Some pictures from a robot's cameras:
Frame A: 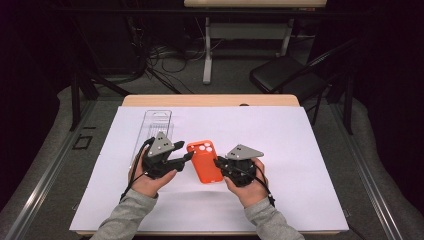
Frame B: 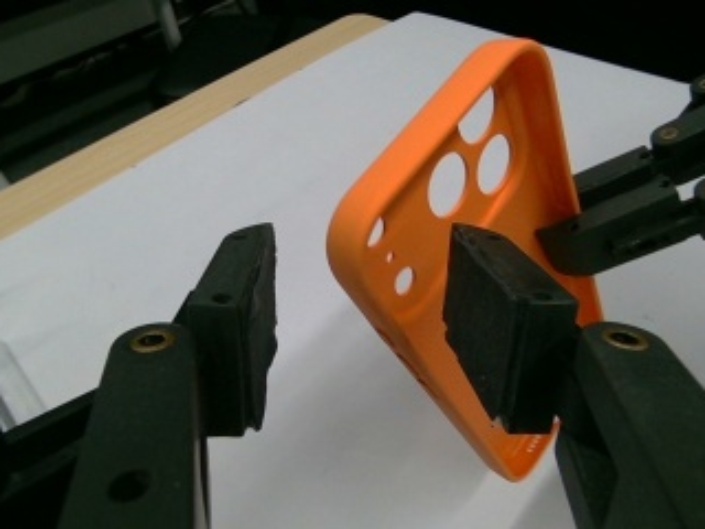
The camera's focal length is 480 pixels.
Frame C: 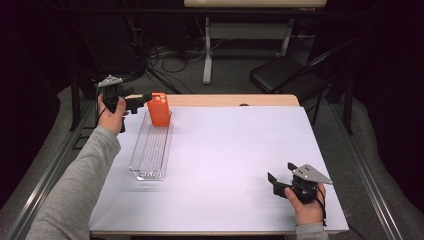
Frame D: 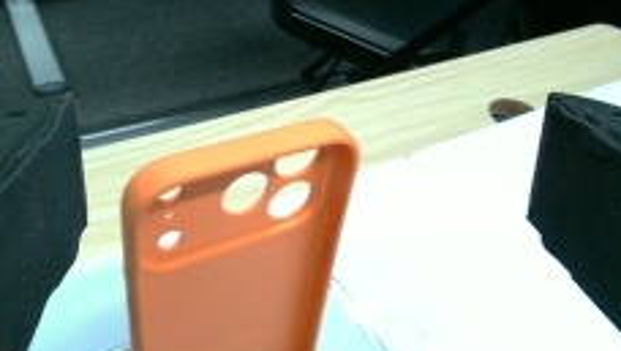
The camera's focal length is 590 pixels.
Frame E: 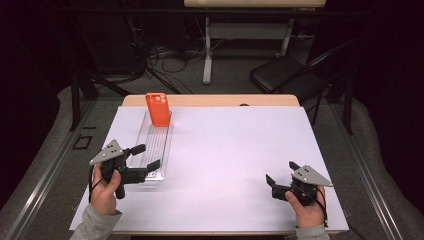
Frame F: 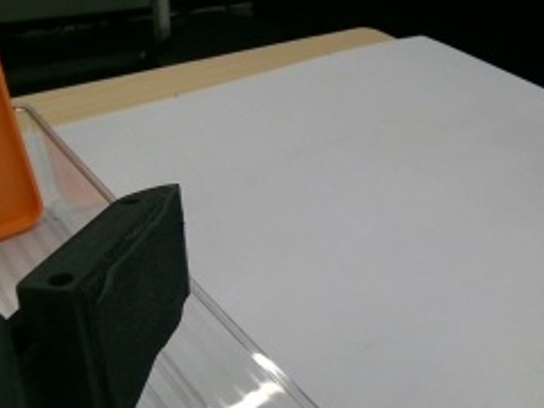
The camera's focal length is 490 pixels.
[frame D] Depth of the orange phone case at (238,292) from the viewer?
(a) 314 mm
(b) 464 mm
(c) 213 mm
(c) 213 mm

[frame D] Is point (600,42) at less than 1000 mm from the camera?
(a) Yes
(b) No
(a) Yes

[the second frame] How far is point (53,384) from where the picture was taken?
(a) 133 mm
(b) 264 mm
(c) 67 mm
(b) 264 mm

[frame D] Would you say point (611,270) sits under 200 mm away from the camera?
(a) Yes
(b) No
(a) Yes

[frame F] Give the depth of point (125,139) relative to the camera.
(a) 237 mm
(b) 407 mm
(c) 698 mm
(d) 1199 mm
(b) 407 mm

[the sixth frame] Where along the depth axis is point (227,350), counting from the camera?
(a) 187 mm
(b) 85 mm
(a) 187 mm

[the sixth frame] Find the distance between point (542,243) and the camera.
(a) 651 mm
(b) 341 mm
(b) 341 mm

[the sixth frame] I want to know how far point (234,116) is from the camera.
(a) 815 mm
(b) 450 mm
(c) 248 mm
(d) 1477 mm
(b) 450 mm

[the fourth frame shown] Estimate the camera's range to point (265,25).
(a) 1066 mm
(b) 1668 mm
(b) 1668 mm

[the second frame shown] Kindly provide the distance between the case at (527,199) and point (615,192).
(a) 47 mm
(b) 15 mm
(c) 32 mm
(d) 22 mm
(c) 32 mm

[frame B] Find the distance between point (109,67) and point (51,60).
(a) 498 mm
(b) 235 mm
(a) 498 mm

